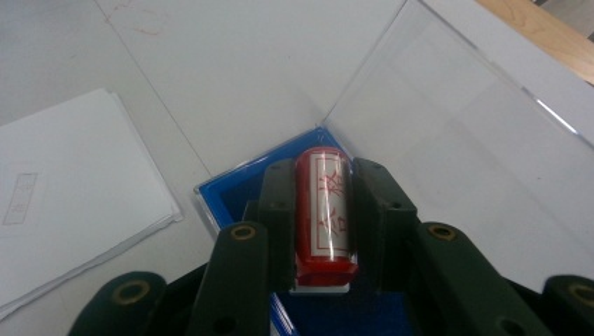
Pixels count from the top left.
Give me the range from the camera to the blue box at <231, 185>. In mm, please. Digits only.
163
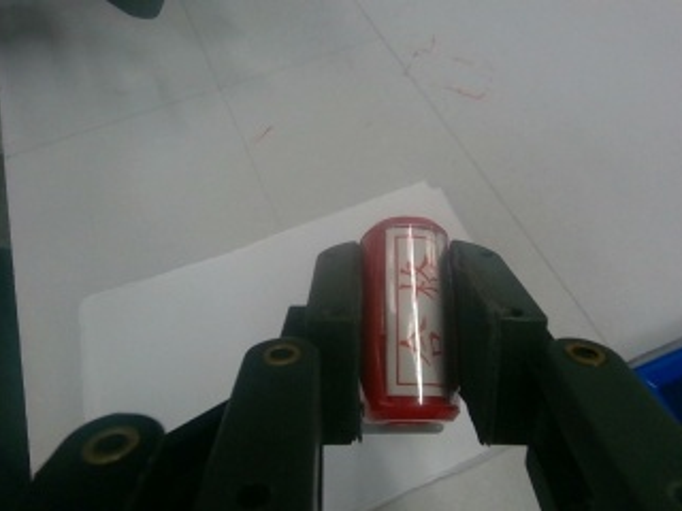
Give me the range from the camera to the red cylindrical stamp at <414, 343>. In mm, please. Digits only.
92
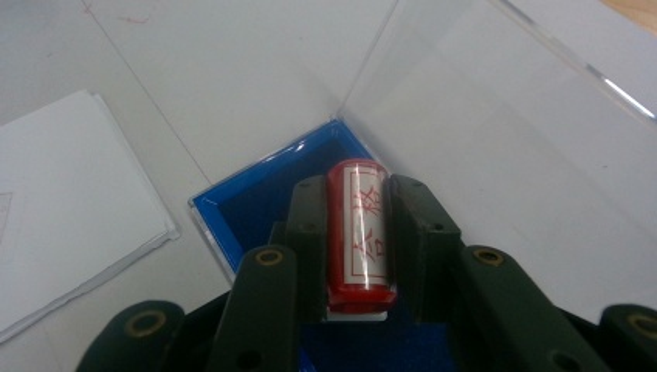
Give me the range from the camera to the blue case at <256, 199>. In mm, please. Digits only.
154
